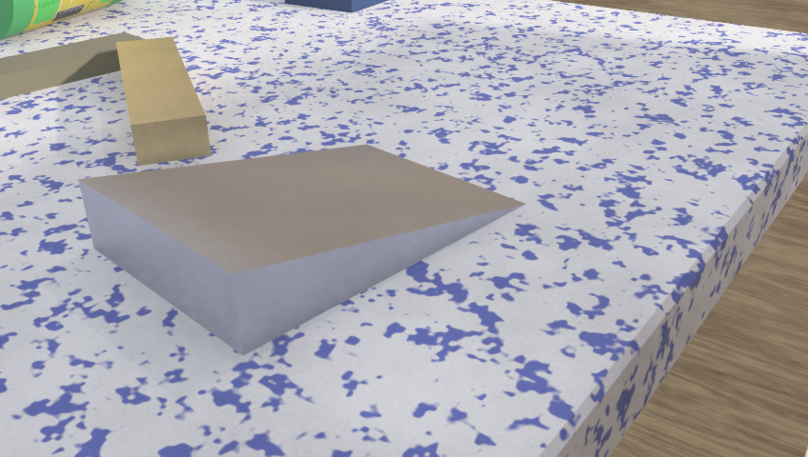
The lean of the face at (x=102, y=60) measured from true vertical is 0°.
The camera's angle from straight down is 62°.
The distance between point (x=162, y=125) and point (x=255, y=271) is 5 inches.
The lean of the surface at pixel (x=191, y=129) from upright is 0°.
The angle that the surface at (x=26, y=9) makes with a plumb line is 22°.
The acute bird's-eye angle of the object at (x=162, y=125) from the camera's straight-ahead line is 19°.
